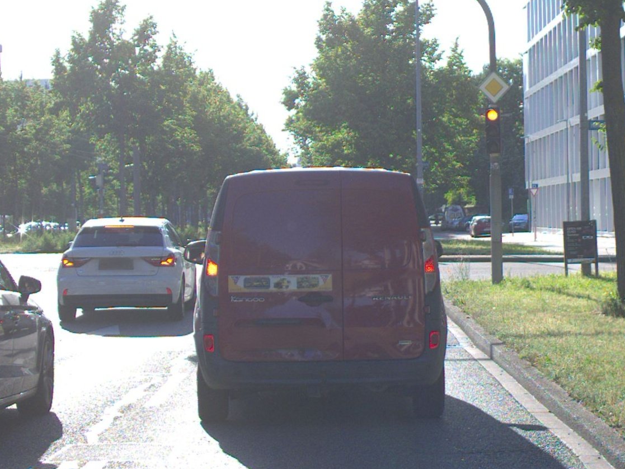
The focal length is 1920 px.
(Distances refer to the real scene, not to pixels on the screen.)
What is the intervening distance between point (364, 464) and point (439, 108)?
216 feet

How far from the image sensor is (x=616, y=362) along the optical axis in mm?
16700

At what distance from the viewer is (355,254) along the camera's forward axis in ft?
42.3

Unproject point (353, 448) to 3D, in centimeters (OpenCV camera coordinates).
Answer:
(26, 135, 1221)

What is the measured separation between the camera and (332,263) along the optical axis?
42.4ft

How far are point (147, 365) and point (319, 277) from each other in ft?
22.0

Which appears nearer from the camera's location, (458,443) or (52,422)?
(458,443)

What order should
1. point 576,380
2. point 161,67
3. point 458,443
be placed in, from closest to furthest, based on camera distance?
point 458,443 → point 576,380 → point 161,67

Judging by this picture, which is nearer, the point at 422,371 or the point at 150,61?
the point at 422,371

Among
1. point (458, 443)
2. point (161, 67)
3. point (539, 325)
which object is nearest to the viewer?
point (458, 443)

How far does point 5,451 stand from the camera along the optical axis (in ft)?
40.9

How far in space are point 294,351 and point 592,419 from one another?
2075 mm

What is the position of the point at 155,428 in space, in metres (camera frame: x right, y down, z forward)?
(-1.11, 1.36, 13.57)

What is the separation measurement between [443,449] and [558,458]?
788 mm

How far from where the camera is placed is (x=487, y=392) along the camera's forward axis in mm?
16095

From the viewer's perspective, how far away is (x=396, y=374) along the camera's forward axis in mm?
12871

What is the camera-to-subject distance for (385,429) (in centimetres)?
1311

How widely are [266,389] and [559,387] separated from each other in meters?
3.26

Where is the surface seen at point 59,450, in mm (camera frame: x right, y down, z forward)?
(-1640, 1386, 12449)

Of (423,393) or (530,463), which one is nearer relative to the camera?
(530,463)

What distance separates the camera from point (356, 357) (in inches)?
507

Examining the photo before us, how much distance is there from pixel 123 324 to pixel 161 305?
59 centimetres

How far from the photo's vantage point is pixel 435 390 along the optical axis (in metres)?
12.9
